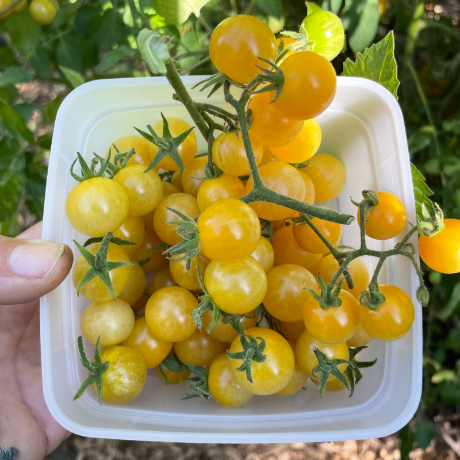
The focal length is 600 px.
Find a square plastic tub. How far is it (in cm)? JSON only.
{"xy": [267, 416], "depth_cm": 24.5}
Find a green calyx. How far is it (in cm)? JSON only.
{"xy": [92, 370], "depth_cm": 22.8}
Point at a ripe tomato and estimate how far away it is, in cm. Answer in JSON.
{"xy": [241, 47], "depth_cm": 20.2}
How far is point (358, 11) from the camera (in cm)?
27.6
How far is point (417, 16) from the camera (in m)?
0.31
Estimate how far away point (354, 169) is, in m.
0.28
